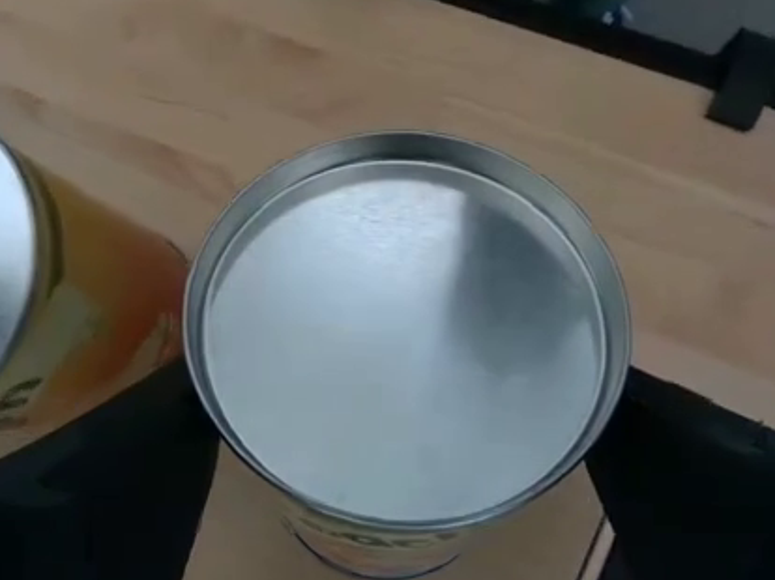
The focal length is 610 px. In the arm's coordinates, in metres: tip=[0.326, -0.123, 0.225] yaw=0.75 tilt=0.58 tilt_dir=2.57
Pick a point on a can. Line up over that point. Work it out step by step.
Can: at (409, 317)
Going straight down, the gripper lands at: (412, 383)
Error right in the picture ≈ 0.001 m
Error up in the picture ≈ 0.010 m
Picture right, in the arm's axes = (cos(yaw), sin(yaw)) = (cos(0.75), sin(0.75)) = (0.732, 0.682)
Picture up, in the arm's axes = (-sin(yaw), cos(yaw)) = (-0.682, 0.732)
Move = error right × picture right + error up × picture up = 0.001 × (0.732, 0.682) + 0.010 × (-0.682, 0.732) = (-0.006, 0.008) m
Target = tip + move = (0.326, -0.123) + (-0.006, 0.008) = (0.320, -0.115) m
Distance to move = √((-0.006)² + 0.008²) = 0.010 m
Lined up before the move (within 0.02 m)? 0.010 < 0.02, so yes
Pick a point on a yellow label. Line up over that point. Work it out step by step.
Yellow label: at (66, 320)
Going straight down, the gripper lands at: (412, 383)
Error right in the picture ≈ -0.073 m
Error up in the picture ≈ 0.014 m
Picture right, in the arm's axes = (cos(yaw), sin(yaw)) = (cos(0.75), sin(0.75)) = (0.732, 0.682)
Picture up, in the arm's axes = (-sin(yaw), cos(yaw)) = (-0.682, 0.732)
Move = error right × picture right + error up × picture up = -0.073 × (0.732, 0.682) + 0.014 × (-0.682, 0.732) = (-0.063, -0.040) m
Target = tip + move = (0.326, -0.123) + (-0.063, -0.040) = (0.263, -0.163) m
Distance to move = √((-0.063)² + (-0.040)²) = 0.075 m
Lined up before the move (within 0.02 m)? 0.075 ≥ 0.02, so no
